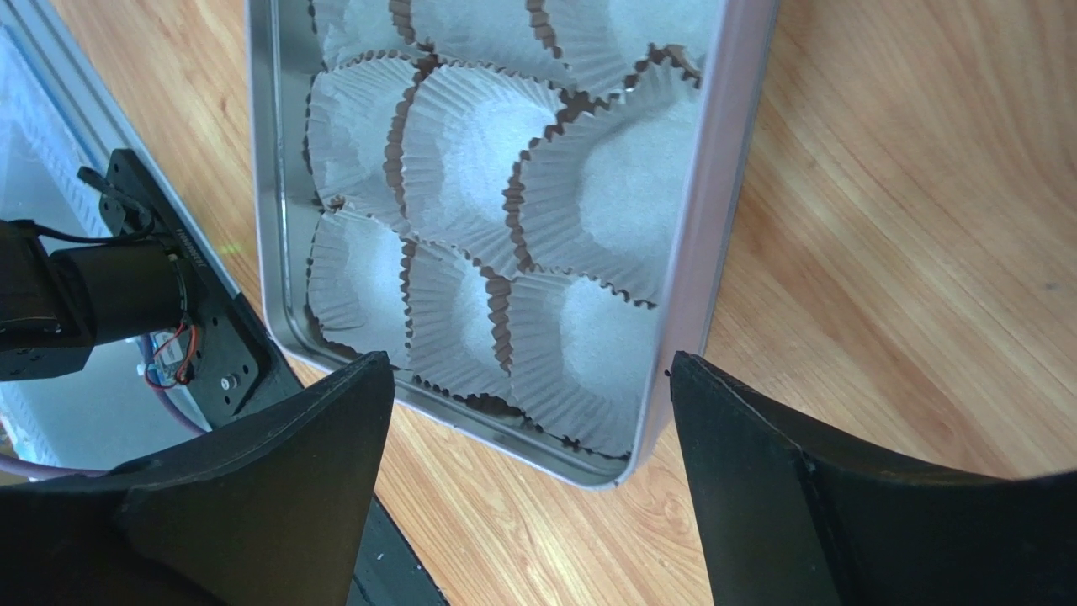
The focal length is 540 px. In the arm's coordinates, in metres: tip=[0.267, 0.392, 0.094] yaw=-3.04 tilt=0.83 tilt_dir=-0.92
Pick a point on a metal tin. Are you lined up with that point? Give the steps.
Metal tin: pixel (286, 55)
Where the gripper would land if lowered straight down: (596, 327)
Gap right in the picture ≈ -0.139 m
Gap up in the picture ≈ 0.105 m
Picture right, in the arm's axes = (cos(yaw), sin(yaw)) = (cos(-3.04), sin(-3.04)) = (-0.995, -0.101)
Picture up, in the arm's axes = (-sin(yaw), cos(yaw)) = (0.101, -0.995)
Move = gap right · picture right + gap up · picture up = -0.139 · (-0.995, -0.101) + 0.105 · (0.101, -0.995) = (0.149, -0.090) m
New position = tip + move = (0.267, 0.392) + (0.149, -0.090) = (0.416, 0.302) m
Distance to move = √(0.149² + (-0.090)²) = 0.174 m
Lined up (within 0.02 m)? 0.174 ≥ 0.02, so no
